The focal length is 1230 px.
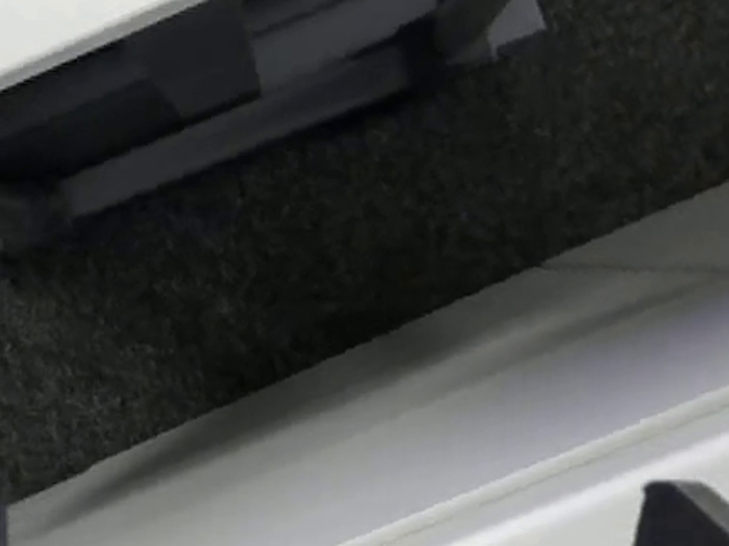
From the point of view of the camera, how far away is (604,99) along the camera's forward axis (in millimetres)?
1310

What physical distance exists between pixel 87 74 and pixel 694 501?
1.030 m

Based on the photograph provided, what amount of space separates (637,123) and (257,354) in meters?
0.437

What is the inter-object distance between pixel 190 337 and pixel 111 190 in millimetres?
180

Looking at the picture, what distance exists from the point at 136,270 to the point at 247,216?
0.130 metres

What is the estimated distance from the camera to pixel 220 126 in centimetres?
123.6

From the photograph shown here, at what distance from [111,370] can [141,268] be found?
11.4 cm

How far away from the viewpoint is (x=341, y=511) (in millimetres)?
428

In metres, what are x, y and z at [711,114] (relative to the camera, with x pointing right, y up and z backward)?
(0.326, 0.150, -1.312)

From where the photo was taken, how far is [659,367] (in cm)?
45.3

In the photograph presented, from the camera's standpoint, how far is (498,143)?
1.305 meters

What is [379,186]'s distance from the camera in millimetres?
1300

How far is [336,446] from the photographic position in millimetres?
594

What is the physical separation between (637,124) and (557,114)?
7.7 centimetres

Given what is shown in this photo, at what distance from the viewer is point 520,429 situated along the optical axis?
1.468 ft

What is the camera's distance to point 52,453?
50.82 inches

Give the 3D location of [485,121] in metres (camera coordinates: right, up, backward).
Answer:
(0.114, 0.150, -1.306)

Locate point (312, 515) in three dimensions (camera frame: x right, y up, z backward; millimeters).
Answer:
(-19, -87, -444)
